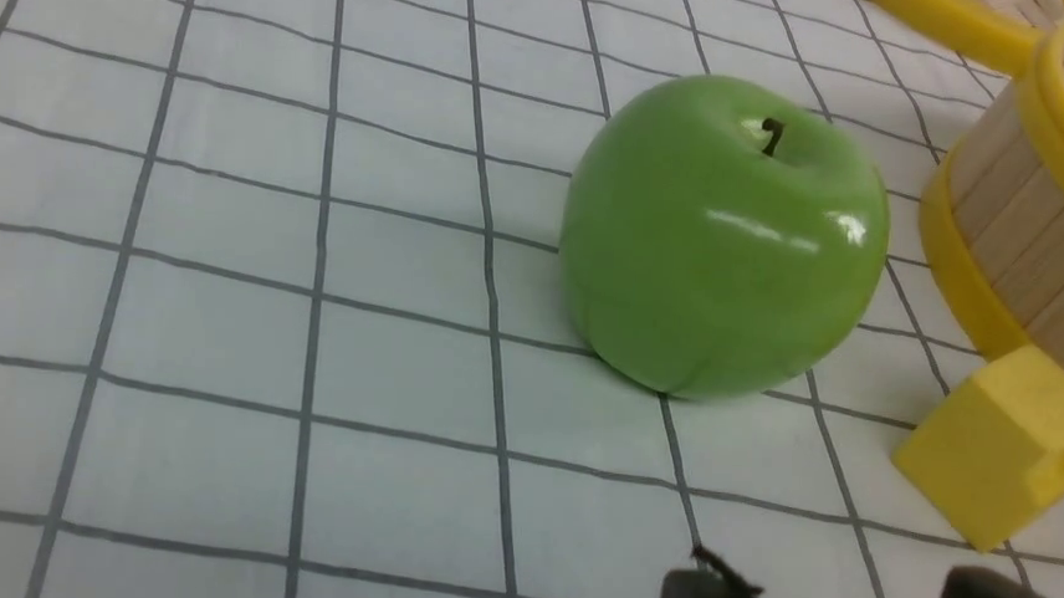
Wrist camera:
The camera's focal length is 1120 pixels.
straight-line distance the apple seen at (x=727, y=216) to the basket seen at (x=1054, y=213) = 0.15 m
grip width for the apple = 0.08 m
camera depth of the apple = 0.25 m
